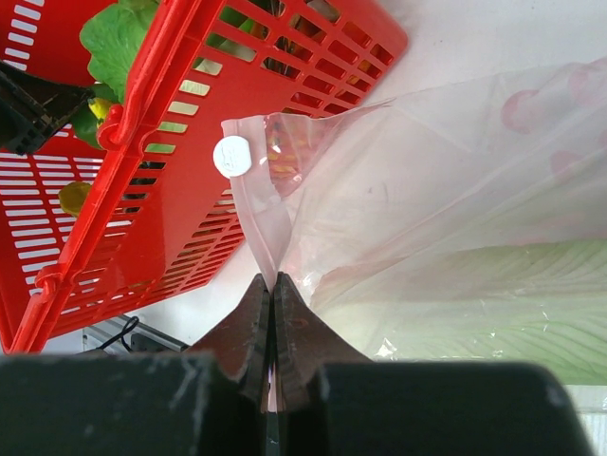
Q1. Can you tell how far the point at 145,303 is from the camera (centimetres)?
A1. approx. 45.9 centimetres

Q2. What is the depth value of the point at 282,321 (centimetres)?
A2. approx. 9.6 centimetres

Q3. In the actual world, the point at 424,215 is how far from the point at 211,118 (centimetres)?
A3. approx. 16.9 centimetres

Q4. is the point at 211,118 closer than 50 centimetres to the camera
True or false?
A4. true

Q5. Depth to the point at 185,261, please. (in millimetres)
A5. approx. 434 millimetres

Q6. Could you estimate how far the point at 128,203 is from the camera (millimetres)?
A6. approx. 285 millimetres

